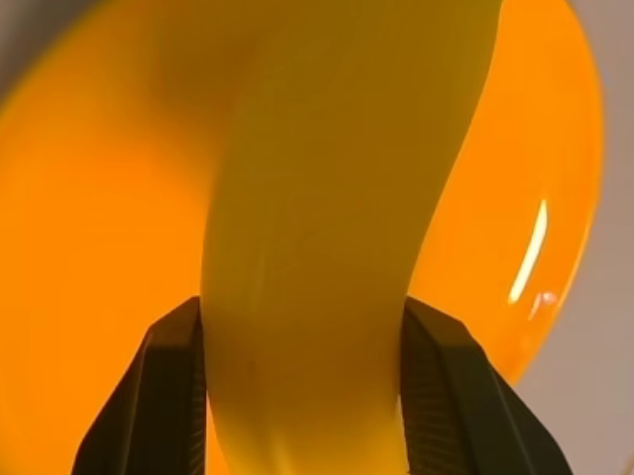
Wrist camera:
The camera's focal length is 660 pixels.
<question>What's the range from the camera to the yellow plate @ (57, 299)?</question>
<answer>149 mm</answer>
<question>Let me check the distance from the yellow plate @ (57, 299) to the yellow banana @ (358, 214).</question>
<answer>81 mm</answer>
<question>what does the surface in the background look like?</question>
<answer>a plain greyish surface</answer>
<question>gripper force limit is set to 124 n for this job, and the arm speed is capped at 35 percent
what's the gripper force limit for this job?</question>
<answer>the gripper force limit is 124 n.</answer>
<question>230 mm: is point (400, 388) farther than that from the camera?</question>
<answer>no</answer>
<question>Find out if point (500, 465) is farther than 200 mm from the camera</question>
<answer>no</answer>
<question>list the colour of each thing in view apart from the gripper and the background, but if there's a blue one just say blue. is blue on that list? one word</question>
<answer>no</answer>
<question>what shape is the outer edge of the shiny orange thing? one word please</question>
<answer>round</answer>
